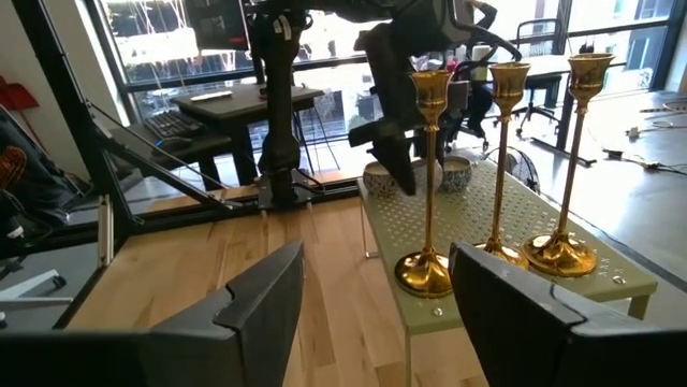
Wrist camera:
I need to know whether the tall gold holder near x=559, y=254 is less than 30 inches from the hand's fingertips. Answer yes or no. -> Yes
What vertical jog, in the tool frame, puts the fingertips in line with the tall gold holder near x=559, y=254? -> Down: 4.6 inches
